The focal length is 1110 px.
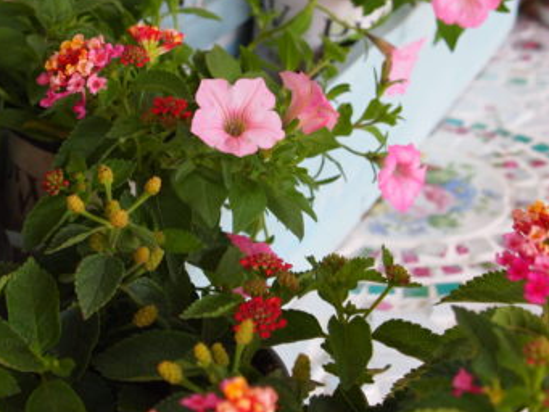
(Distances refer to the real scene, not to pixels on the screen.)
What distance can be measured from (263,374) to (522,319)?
15 centimetres

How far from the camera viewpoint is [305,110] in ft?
2.44

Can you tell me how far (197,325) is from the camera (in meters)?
0.66

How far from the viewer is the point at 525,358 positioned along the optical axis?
1.65 ft

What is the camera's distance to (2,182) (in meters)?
0.94

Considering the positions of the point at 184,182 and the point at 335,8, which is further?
the point at 335,8

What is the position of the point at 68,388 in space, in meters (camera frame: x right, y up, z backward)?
(-0.11, -0.09, -0.58)

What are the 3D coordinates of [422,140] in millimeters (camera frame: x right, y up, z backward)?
(183, 81, -1379)

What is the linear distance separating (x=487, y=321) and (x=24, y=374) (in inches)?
9.9

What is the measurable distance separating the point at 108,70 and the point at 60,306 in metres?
0.16

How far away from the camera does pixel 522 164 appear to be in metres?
1.35

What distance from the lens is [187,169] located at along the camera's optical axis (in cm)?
70

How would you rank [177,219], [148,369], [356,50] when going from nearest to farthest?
[148,369], [177,219], [356,50]

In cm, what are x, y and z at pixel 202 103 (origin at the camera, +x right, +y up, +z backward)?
(-4, 6, -67)

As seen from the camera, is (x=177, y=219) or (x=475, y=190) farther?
(x=475, y=190)

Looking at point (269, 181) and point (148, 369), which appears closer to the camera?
point (148, 369)

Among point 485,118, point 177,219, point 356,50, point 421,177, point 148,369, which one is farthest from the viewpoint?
point 485,118

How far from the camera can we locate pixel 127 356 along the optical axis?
0.61 meters

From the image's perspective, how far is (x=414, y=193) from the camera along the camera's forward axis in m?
0.88

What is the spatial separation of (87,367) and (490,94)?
1.01 metres

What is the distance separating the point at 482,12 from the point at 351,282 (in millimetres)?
469

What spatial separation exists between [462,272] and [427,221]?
109 mm

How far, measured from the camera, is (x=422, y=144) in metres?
1.38
